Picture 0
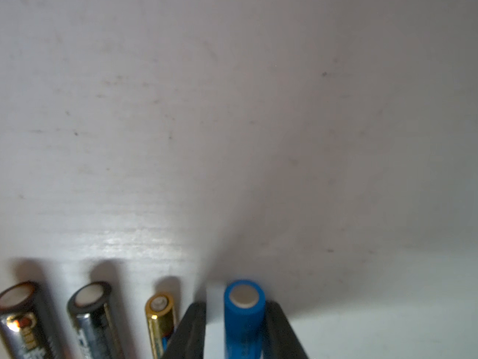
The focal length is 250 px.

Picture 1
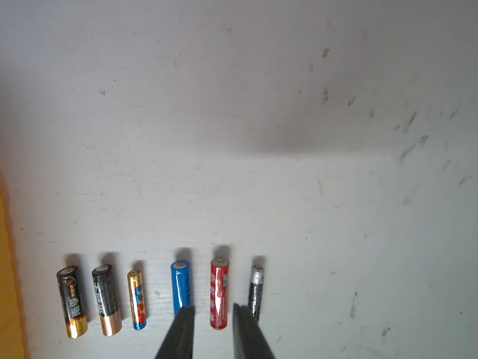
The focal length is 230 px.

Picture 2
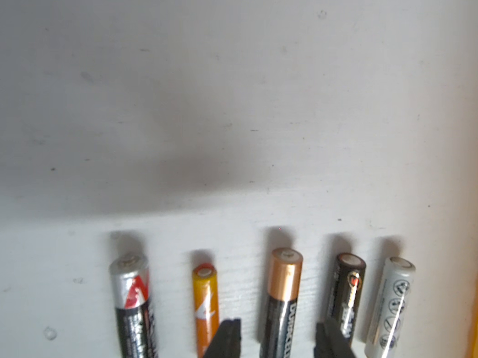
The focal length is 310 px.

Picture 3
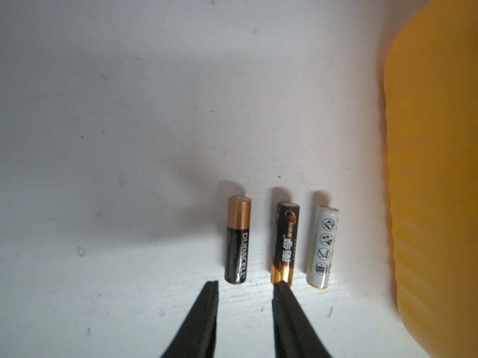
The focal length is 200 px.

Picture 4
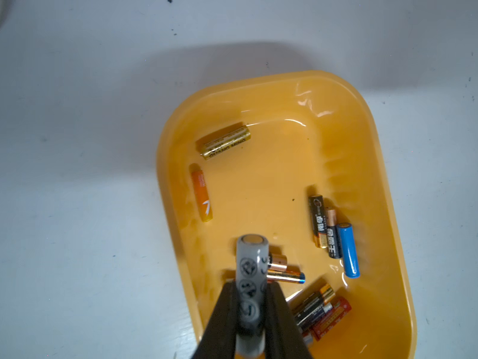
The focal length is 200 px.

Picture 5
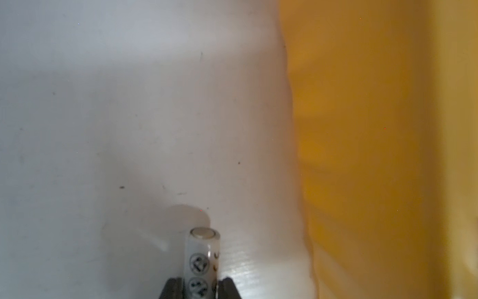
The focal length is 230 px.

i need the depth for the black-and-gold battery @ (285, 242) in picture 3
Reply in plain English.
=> Roughly 12.3 centimeters.
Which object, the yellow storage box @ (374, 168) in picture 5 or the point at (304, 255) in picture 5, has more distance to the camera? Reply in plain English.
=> The point at (304, 255) in picture 5.
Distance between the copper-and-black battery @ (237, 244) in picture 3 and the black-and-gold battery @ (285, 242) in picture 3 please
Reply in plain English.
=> Best guess: 3.0 centimeters.
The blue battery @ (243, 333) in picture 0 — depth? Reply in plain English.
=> Depth: 8.3 centimeters.
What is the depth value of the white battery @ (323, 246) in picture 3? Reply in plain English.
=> Somewhere near 12.5 centimeters.
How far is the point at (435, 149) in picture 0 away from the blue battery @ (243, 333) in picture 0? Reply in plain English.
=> Estimated: 7.9 centimeters.
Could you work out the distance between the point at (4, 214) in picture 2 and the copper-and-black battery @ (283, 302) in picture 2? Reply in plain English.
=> It's about 10.8 centimeters.
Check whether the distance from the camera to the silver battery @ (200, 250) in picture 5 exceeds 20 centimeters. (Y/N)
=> N.
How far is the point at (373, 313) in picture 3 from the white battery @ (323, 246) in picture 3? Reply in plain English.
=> Best guess: 7.6 centimeters.
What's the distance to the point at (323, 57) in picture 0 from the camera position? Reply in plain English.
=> 6.5 centimeters from the camera.
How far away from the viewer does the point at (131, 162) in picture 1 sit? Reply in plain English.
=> Estimated at 15.5 centimeters.
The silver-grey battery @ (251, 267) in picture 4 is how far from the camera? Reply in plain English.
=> I'd estimate 8.5 centimeters.
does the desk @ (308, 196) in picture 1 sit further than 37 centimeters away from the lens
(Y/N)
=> N.
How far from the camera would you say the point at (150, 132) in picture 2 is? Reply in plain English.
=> Roughly 12.1 centimeters from the viewpoint.
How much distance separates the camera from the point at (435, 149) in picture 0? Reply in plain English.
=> Approximately 7.5 centimeters.
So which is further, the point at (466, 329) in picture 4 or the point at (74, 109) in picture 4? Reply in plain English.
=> The point at (466, 329) in picture 4.
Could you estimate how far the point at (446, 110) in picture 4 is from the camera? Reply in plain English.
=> I'd estimate 24.4 centimeters.
